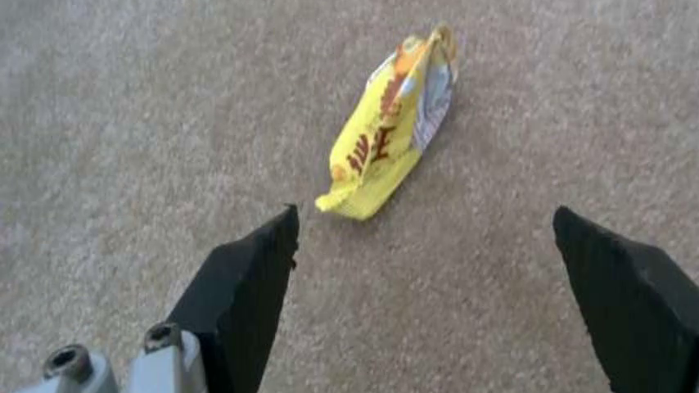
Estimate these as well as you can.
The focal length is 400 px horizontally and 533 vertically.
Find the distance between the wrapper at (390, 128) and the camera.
The wrapper at (390, 128) sits about 22.0 cm away.

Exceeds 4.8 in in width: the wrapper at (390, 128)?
no

